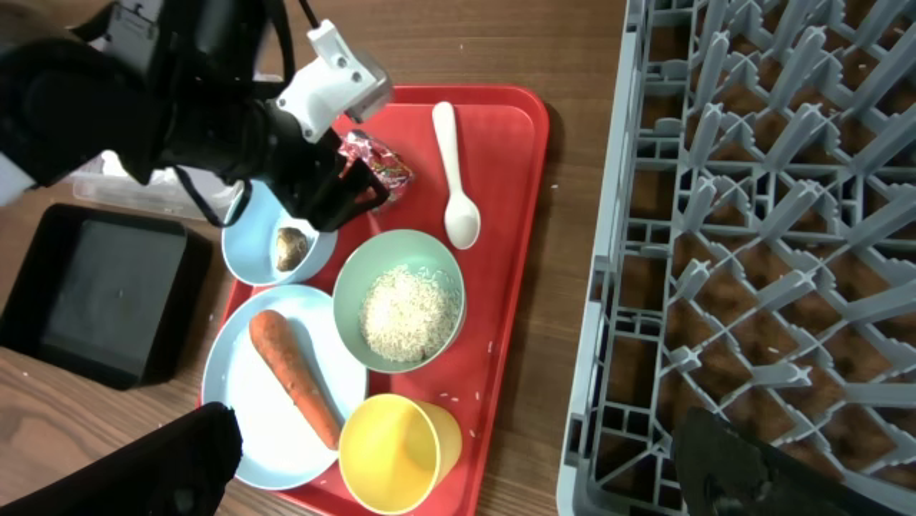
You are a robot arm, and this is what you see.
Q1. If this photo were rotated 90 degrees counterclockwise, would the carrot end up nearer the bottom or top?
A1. Bottom.

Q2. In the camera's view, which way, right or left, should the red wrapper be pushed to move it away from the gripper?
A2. Left.

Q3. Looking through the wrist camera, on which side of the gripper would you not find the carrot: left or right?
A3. Right.

